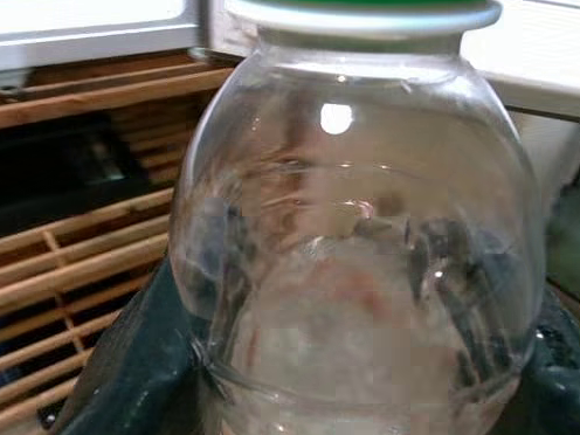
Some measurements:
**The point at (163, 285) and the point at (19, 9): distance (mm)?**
460 millimeters

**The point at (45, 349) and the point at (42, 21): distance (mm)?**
361 millimeters

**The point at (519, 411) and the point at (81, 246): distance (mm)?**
510 millimeters

